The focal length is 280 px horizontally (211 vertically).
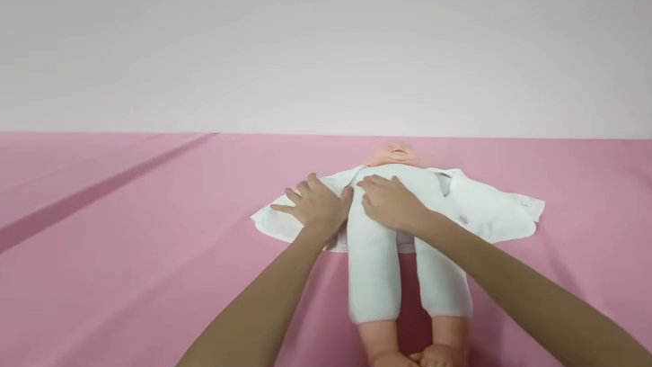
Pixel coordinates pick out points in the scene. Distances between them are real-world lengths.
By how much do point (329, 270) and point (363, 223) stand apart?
9.2cm

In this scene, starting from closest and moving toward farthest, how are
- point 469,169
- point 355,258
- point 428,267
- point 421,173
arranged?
point 428,267, point 355,258, point 421,173, point 469,169

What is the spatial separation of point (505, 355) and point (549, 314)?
9.0 cm

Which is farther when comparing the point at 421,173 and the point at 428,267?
the point at 421,173

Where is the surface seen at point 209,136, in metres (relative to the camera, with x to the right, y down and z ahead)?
(-0.333, -0.185, 0.930)

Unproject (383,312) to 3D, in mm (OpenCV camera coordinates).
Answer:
(57, 167, 279)

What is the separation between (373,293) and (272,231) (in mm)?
220

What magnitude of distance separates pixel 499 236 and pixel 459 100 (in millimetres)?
440

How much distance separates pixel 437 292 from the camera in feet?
0.948

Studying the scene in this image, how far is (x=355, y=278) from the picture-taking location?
322 mm

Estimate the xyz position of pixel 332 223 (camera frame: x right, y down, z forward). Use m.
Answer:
(0.011, 0.070, 0.393)

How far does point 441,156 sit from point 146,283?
2.020 feet

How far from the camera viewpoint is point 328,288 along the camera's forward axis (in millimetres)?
368

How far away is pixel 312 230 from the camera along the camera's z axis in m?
0.381

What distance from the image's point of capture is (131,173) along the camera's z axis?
30.21 inches

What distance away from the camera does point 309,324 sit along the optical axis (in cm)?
33.1

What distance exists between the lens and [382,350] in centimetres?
25.1

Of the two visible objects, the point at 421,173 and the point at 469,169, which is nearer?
the point at 421,173

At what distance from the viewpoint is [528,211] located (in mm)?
413

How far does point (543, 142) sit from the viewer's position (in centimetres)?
58.3

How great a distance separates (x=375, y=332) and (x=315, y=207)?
218 mm

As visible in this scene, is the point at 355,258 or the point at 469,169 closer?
the point at 355,258

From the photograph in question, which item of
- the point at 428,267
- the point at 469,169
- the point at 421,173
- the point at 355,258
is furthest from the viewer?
the point at 469,169
